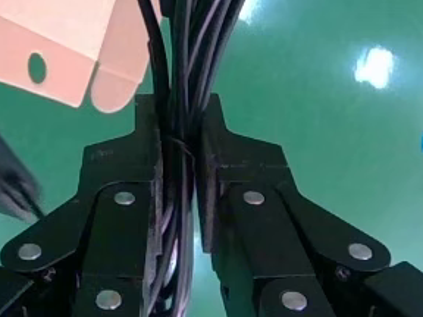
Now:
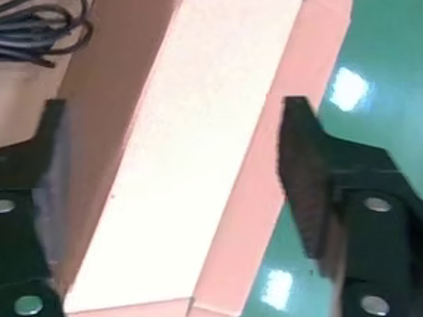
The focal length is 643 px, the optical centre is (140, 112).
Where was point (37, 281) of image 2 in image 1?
on the gripper
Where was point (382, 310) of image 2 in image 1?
on the gripper
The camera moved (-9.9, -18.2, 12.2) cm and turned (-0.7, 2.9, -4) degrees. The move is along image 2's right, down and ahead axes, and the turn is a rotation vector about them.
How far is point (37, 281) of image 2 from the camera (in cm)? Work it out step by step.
Same point in image 1: it moves with the camera, so can't triangulate
Estimated depth ~ 9.8 cm
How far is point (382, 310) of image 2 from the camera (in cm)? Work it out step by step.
Same point in image 1: it moves with the camera, so can't triangulate
Estimated depth ~ 9.0 cm
